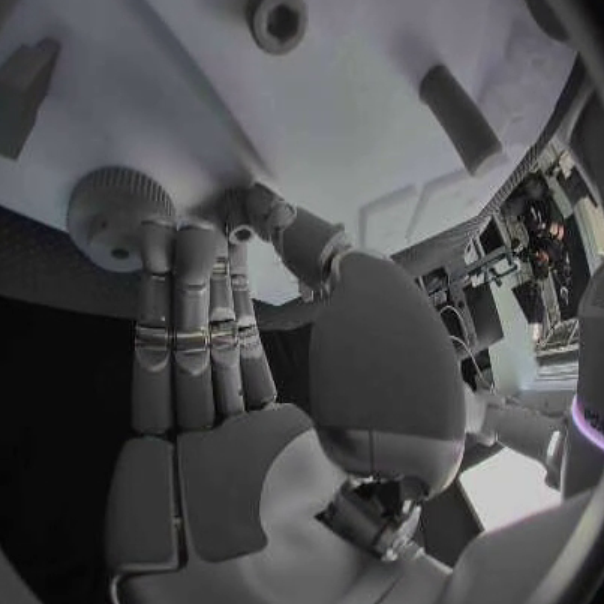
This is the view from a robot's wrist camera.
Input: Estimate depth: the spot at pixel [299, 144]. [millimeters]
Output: Approx. 83 mm
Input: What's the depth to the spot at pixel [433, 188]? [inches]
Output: Approx. 5.9 in
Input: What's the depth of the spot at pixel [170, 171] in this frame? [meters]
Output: Approx. 0.074 m
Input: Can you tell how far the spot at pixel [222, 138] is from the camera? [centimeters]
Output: Approx. 7.2 cm
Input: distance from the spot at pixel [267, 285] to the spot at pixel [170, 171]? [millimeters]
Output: Approx. 183 mm
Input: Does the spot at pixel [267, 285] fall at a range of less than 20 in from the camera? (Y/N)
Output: Y
